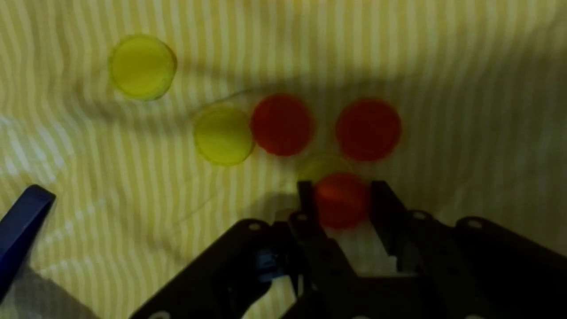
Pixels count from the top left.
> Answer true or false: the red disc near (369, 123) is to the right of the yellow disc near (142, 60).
True
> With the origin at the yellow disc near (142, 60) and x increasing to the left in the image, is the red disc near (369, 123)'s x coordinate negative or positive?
Negative
